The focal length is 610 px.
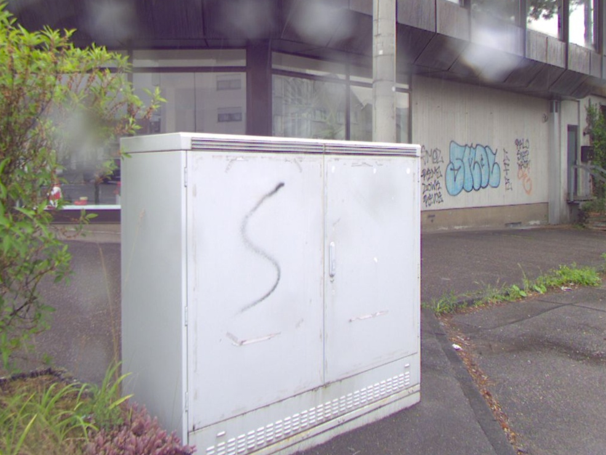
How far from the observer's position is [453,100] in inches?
581

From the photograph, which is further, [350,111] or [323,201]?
[350,111]

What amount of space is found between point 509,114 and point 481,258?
310 inches

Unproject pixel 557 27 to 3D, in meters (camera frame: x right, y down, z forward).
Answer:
(7.47, -5.73, 18.62)

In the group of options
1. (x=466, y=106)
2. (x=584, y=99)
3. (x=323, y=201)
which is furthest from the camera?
(x=584, y=99)

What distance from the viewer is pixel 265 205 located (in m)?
2.84

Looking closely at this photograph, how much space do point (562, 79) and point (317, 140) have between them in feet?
50.7

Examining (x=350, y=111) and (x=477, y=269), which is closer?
(x=477, y=269)

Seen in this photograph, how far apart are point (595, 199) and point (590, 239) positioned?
4.58 m

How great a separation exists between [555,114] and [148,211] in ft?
59.4

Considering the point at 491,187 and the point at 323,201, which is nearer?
the point at 323,201

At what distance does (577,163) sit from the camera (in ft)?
62.3

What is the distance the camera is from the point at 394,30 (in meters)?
4.15

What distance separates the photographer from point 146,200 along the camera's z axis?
2704mm

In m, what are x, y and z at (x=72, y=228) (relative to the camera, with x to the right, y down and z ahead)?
(-0.95, 0.00, 2.44)

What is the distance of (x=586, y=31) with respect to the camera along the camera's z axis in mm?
18401

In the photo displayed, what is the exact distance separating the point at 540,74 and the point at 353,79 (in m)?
4.72

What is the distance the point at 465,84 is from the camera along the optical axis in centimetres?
1509

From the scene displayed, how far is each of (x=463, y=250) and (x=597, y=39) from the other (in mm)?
10603

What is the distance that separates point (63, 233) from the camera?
254cm

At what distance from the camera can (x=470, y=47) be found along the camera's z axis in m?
12.8

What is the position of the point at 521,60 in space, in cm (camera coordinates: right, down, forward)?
(497, -372, 1442)

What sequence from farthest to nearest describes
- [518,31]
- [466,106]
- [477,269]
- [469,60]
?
[466,106] > [518,31] > [469,60] > [477,269]
